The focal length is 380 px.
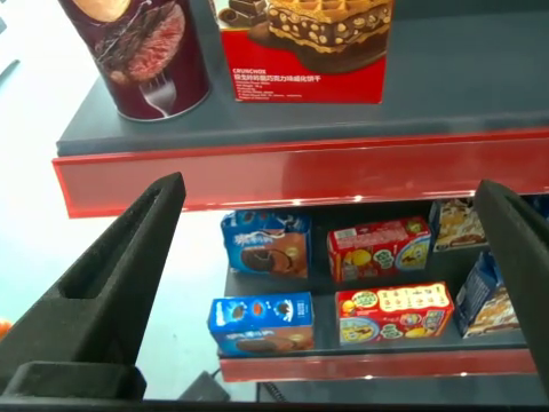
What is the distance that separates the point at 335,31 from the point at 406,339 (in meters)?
0.426

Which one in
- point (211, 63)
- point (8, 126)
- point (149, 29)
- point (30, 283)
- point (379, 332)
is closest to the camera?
point (149, 29)

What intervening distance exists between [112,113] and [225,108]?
2.86 inches

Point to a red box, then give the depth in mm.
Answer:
[380,245], 510 mm

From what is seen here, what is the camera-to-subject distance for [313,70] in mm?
212

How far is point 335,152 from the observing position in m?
0.210

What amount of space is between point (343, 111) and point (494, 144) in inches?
3.45

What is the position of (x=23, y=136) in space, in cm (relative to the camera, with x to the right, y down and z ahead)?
(-119.2, -32.9, 185.8)

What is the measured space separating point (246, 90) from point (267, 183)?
5.8 centimetres

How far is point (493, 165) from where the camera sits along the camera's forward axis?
0.209 metres

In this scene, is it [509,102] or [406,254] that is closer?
[509,102]

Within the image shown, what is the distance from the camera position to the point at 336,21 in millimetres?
190

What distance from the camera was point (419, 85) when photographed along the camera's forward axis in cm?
23.6

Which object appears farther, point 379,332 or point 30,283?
point 30,283

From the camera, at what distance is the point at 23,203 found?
1.588 metres

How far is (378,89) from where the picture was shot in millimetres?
217

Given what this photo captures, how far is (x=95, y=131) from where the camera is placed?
0.233 meters

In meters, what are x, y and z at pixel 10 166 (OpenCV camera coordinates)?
(-1.168, -0.175, 1.735)
